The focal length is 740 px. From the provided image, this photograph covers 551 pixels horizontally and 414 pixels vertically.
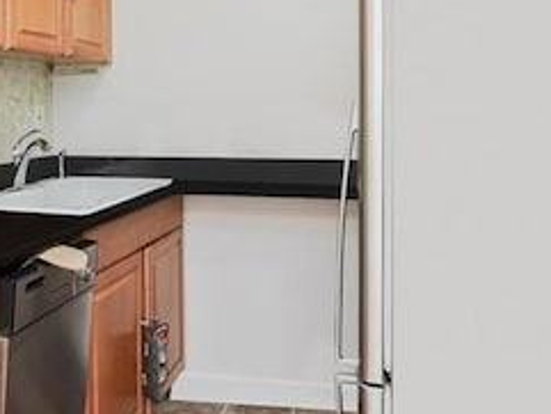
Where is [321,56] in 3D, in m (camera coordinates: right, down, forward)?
(0.17, -0.59, 2.87)

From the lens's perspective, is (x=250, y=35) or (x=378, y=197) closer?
(x=378, y=197)

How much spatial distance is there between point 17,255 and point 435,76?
0.99m

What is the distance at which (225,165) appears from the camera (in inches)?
117

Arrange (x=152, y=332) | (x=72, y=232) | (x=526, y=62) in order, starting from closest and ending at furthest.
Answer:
(x=526, y=62) < (x=72, y=232) < (x=152, y=332)

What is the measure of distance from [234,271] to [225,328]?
23cm

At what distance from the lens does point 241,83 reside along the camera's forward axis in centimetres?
295

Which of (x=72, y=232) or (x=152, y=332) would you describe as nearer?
(x=72, y=232)

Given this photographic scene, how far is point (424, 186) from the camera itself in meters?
1.18

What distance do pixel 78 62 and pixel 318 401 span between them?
5.38 ft

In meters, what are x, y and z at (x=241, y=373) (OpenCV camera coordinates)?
(-0.15, 0.65, 3.09)

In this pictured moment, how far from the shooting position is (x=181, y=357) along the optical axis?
3066 mm

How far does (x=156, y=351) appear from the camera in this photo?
2686 millimetres

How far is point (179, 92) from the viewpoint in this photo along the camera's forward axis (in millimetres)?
2999

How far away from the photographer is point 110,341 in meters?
2.33

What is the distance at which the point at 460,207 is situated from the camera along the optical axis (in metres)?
1.17

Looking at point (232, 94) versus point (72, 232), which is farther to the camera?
point (232, 94)

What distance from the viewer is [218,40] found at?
2.94m

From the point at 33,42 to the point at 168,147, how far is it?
86cm

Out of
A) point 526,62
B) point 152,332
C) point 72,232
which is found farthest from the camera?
point 152,332

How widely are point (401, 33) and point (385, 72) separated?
64mm

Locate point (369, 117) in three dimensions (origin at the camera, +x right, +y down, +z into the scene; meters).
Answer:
(0.14, -0.14, 1.19)

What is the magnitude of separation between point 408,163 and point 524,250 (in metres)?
0.20
